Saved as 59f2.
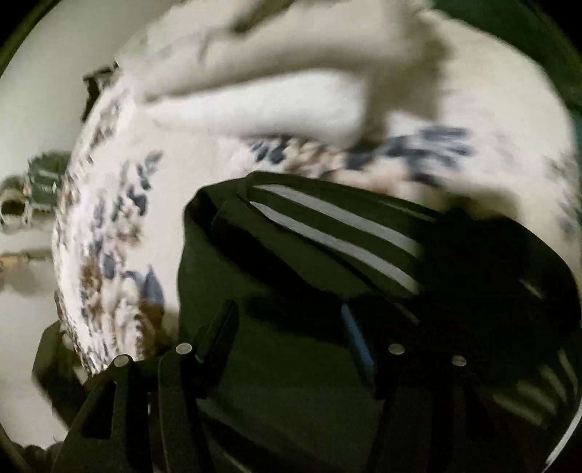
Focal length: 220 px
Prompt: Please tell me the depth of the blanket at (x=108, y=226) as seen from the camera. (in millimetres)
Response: Roughly 289mm from the viewpoint.

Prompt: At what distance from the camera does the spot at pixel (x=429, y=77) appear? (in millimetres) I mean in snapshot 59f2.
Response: It's about 136mm away.

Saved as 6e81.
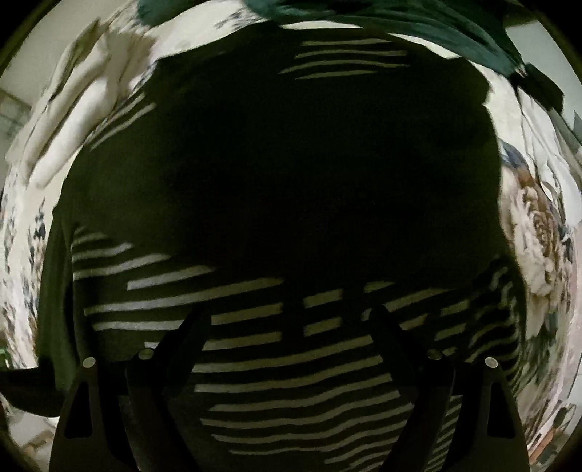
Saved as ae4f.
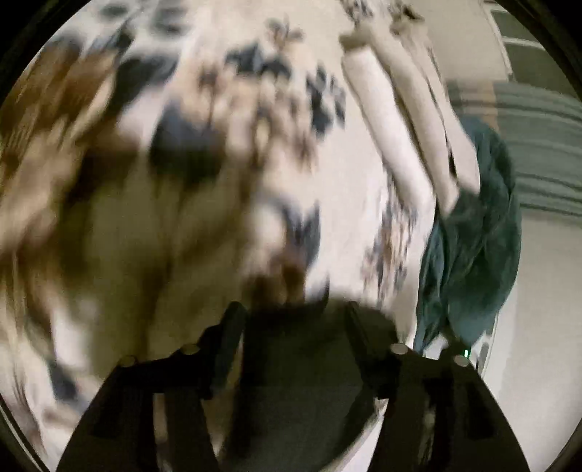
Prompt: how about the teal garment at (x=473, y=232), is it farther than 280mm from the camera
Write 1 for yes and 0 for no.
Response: 1

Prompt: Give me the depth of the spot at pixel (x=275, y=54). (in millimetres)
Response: The depth is 152mm.

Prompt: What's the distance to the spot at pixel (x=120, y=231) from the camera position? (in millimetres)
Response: 100mm or so.

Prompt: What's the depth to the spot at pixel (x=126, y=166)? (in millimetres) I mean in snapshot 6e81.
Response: 165mm, roughly.

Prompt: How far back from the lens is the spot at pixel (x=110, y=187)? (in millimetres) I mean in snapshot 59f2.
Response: Roughly 302mm.

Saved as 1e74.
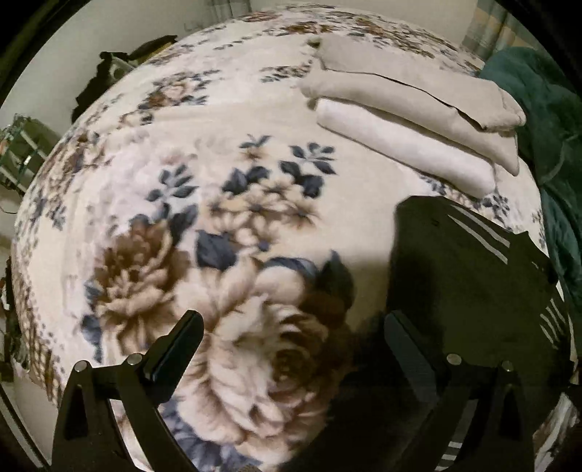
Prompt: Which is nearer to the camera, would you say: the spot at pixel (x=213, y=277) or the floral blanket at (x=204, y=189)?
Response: The spot at pixel (x=213, y=277), I think.

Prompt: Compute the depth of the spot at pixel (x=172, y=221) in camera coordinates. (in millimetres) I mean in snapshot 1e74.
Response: Roughly 232mm from the viewpoint.

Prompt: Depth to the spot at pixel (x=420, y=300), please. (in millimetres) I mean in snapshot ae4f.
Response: 532mm, roughly.

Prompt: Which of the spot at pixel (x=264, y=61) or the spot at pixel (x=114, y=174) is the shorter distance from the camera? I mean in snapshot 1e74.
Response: The spot at pixel (x=114, y=174) sits closer.

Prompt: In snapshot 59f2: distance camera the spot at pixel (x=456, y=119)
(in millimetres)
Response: Maybe 132mm.

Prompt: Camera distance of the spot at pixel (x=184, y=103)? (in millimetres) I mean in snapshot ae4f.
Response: It's about 112mm away.

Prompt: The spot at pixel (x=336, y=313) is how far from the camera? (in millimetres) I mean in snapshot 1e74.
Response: Roughly 204mm.

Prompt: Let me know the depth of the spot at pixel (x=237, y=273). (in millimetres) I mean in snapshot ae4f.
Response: Around 166mm.

